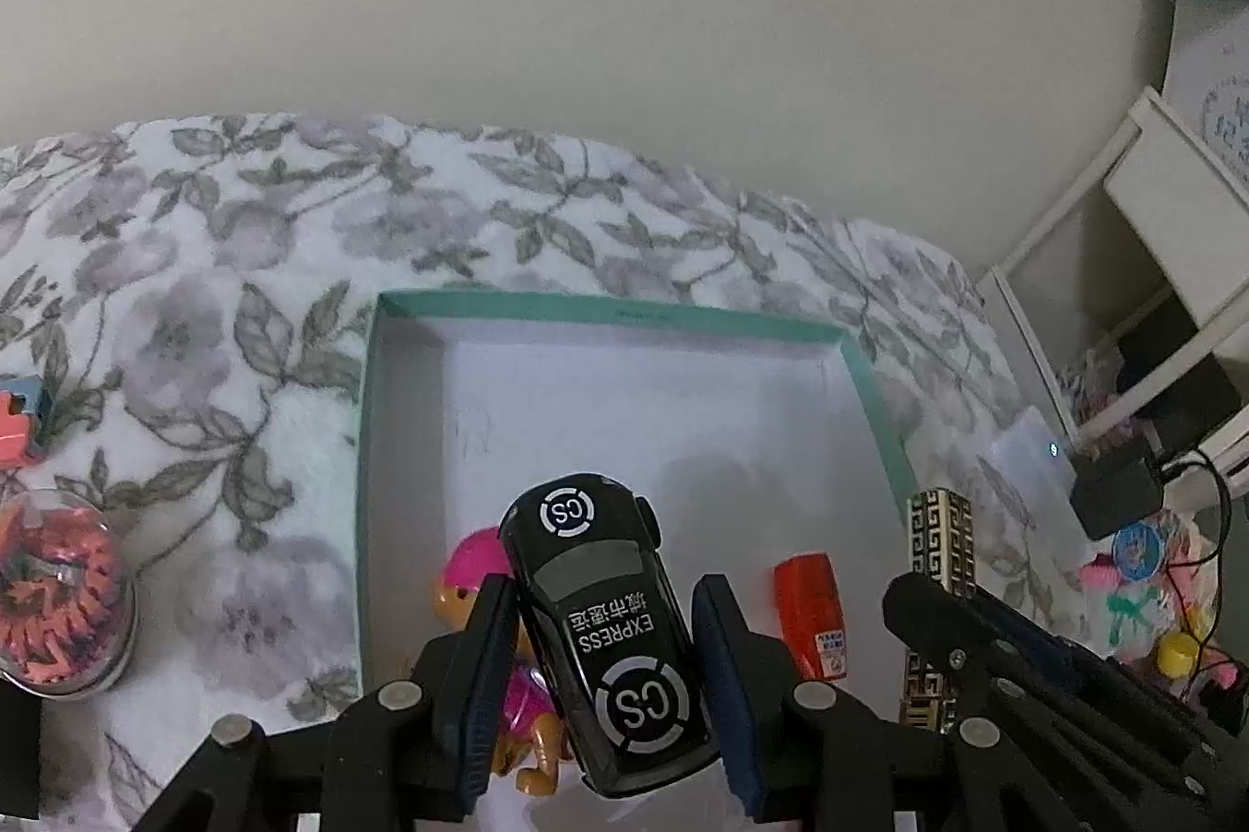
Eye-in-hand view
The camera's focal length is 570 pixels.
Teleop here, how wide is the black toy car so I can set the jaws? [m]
Around 0.030 metres

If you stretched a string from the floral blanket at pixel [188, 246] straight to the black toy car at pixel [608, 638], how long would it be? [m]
Around 0.279 metres

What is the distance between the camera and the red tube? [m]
Around 0.198 metres

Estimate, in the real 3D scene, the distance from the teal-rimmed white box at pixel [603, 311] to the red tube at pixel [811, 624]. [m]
Around 0.154 metres

